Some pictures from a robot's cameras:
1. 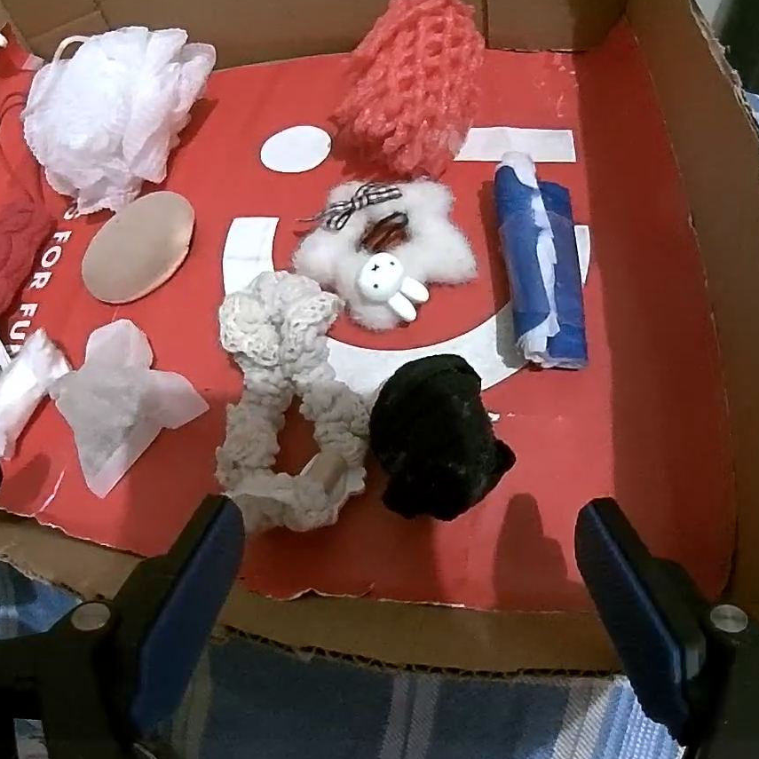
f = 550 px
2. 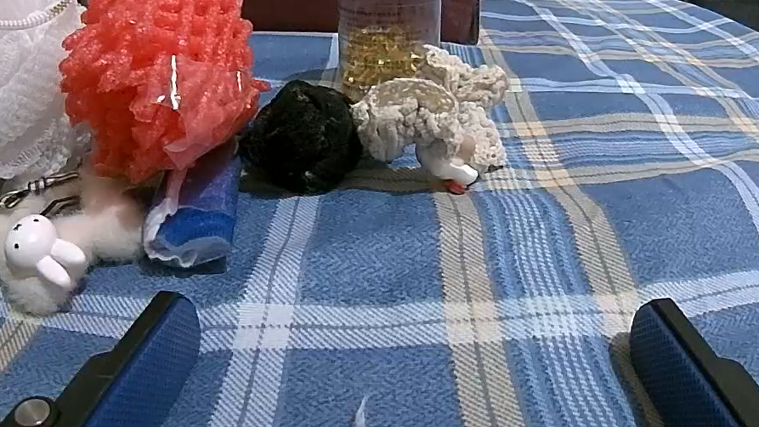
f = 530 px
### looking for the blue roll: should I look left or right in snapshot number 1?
Right

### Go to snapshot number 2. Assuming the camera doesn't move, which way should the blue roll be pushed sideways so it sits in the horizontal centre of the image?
Right

